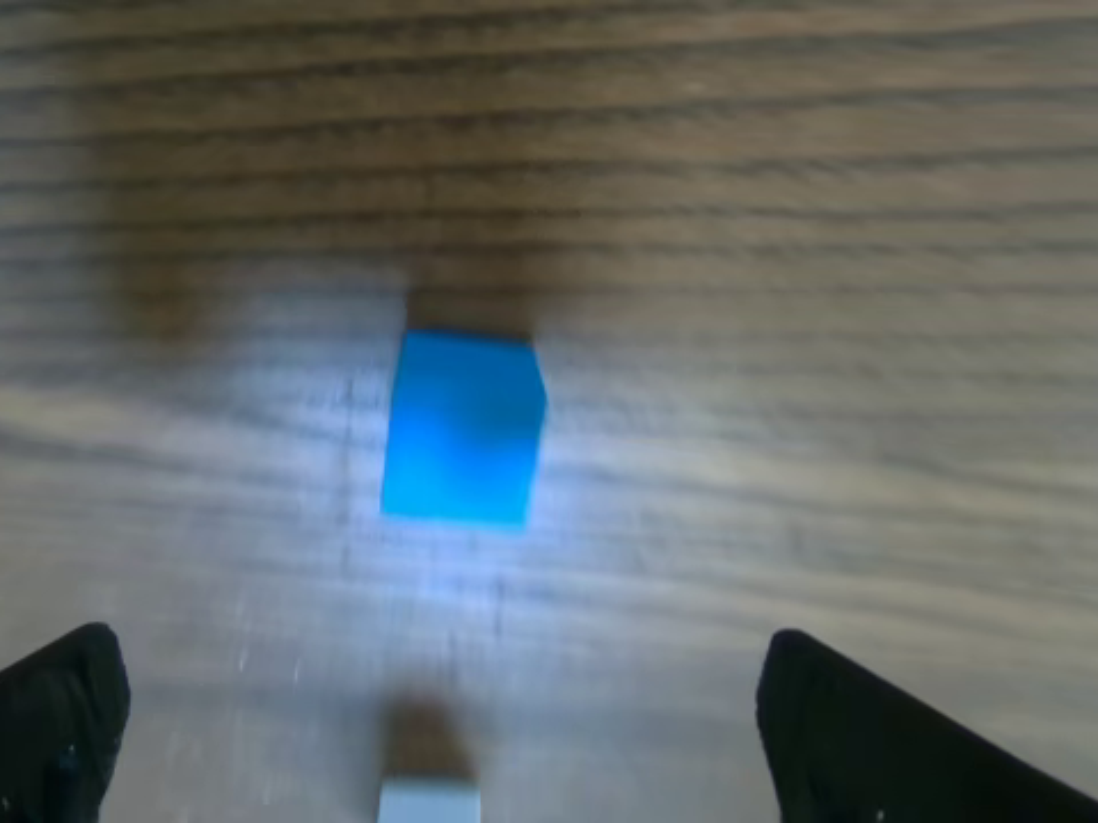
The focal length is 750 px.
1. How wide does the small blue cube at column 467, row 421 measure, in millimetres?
Maybe 25 millimeters.
